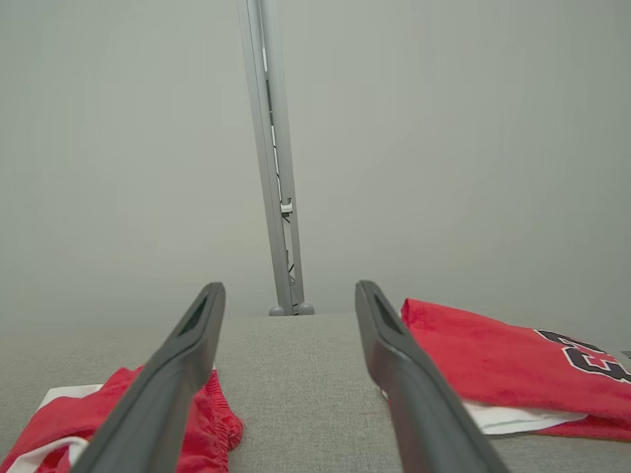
Question: Which is closer: point [334, 427], point [284, 71]? Reply in plain English.
Answer: point [334, 427]

Question: Which is closer: point [597, 110], point [487, 333]? Reply in plain English.
Answer: point [487, 333]

Question: Which is closer: point [105, 332], point [104, 220]? Reply in plain English.
Answer: point [105, 332]

Question: What depth does the camera see point [421, 431] at? Reply in plain English.
Answer: It's 2.4 inches away.

